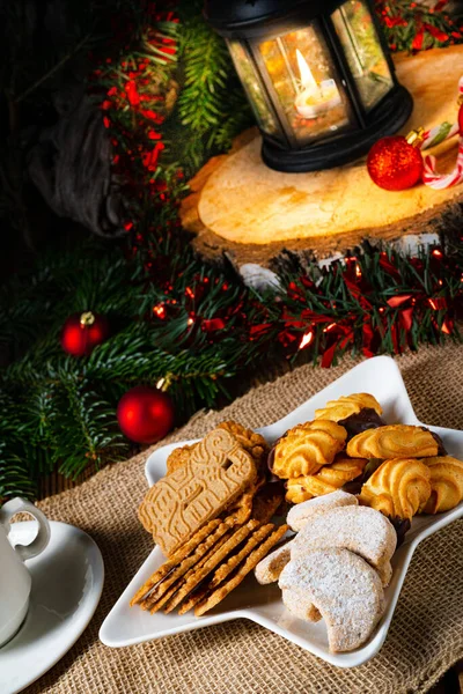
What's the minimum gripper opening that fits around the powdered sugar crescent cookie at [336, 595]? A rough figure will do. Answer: The width of the powdered sugar crescent cookie at [336, 595] is 4 cm.
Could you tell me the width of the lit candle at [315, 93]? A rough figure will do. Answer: The real-world width of the lit candle at [315, 93] is close to 3 cm.
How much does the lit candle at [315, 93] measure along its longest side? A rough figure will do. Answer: In real life, the lit candle at [315, 93] is about 5 cm long.
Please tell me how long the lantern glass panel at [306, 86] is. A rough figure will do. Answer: The longest side of the lantern glass panel at [306, 86] is approximately 8 cm.
